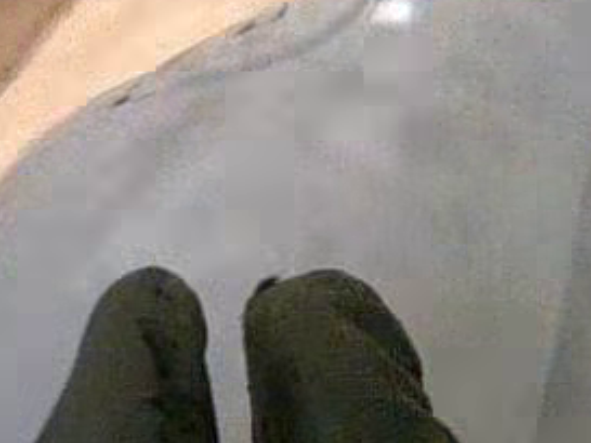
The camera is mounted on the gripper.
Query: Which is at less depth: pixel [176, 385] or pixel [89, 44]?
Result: pixel [176, 385]
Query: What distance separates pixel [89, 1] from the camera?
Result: about 0.910 m
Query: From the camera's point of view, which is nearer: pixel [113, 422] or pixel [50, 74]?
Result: pixel [113, 422]
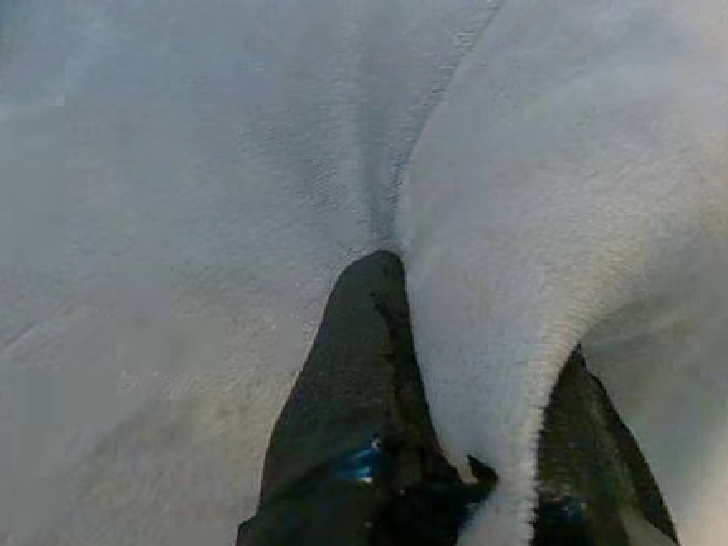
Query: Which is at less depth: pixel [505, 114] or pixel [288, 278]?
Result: pixel [505, 114]
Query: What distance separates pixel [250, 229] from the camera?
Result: about 0.105 m
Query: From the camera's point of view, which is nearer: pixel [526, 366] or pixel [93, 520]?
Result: pixel [526, 366]
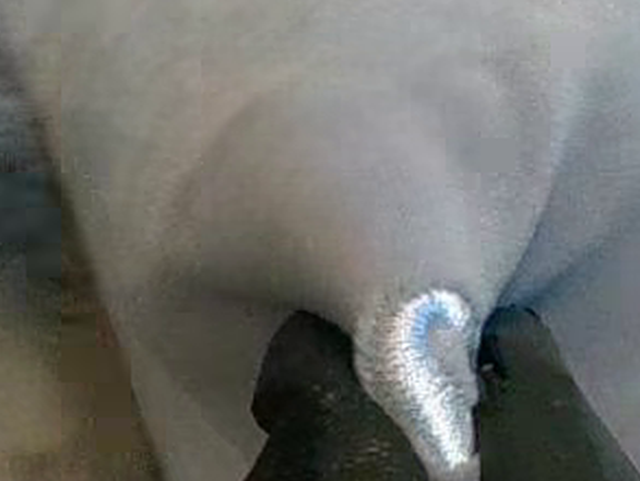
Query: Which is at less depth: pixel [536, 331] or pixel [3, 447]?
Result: pixel [536, 331]
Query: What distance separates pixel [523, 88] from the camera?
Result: about 0.097 m
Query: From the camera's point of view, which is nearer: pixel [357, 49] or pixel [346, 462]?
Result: pixel [346, 462]
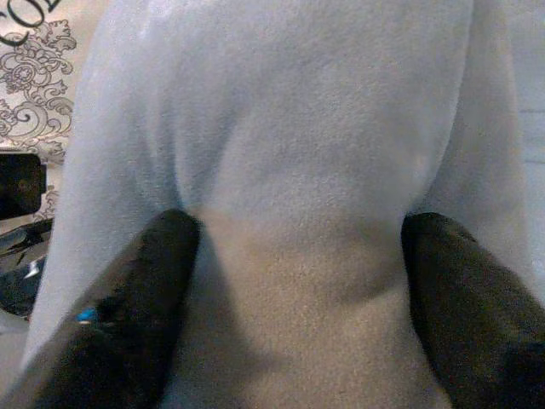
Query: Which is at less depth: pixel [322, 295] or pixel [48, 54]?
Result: pixel [322, 295]
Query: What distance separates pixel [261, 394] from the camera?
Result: about 0.071 m
